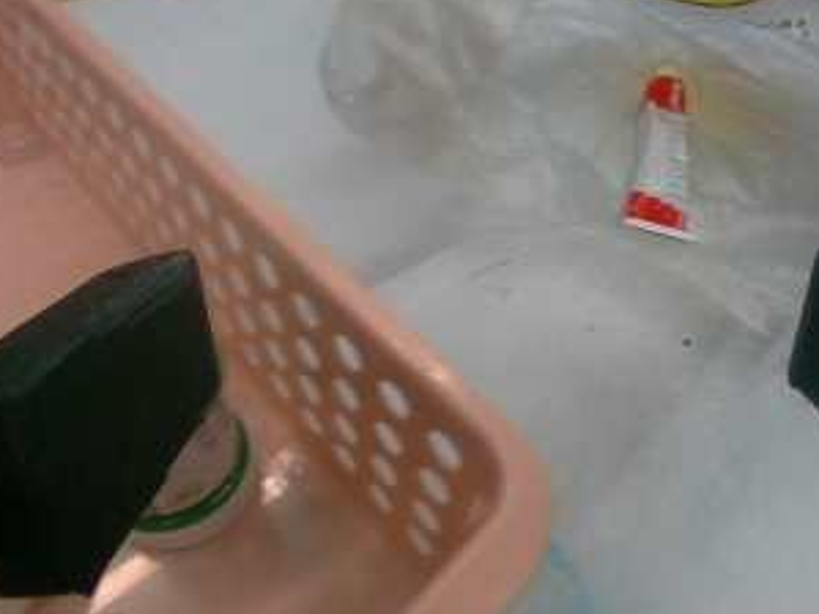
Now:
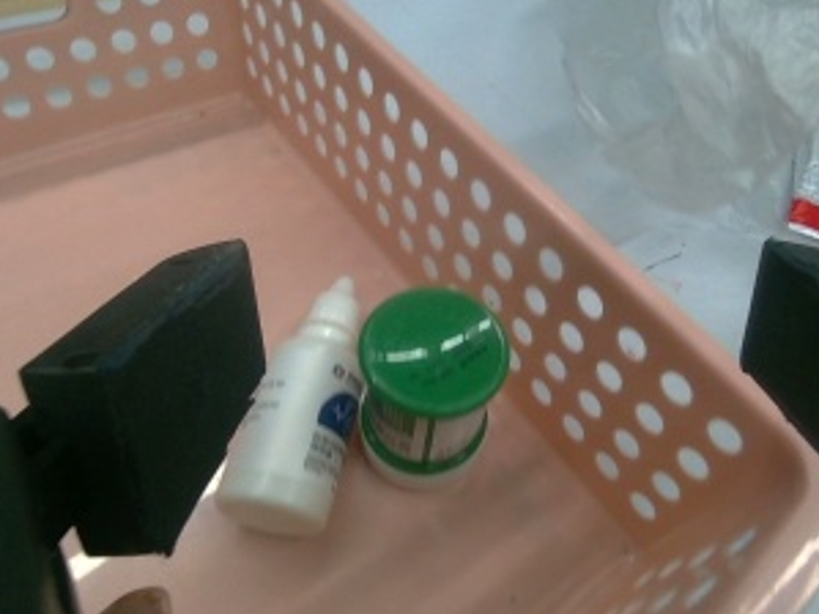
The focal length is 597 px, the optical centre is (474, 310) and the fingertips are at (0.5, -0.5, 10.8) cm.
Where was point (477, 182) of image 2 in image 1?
[226, 222]
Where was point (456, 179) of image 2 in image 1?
[209, 220]
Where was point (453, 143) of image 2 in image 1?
[198, 182]
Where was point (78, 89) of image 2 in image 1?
out of view
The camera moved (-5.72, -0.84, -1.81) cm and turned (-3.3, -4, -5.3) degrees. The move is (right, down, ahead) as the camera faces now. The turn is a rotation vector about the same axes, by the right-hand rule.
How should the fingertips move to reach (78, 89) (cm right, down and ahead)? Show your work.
Same point in image 1: out of view, so can't triangulate
Depth ~ 23.4 cm
Right of the camera ~ -15.7 cm
Down from the camera ~ -8.8 cm
From the fingertips = (right, down, depth) - fingertips = (-15.7, -8.8, 23.4) - (0.5, -0.5, 10.8) = (-16.2, -8.3, 12.6) cm
Would the fingertips close on that exact spot? no
